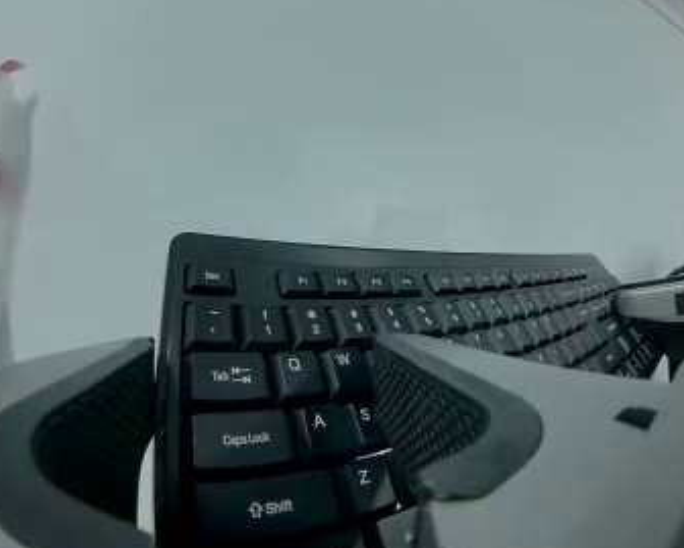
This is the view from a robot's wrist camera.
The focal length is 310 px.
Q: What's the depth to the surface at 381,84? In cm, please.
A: 57.2
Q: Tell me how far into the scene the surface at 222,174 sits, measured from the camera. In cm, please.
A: 53.5
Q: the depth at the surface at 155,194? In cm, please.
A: 51.3
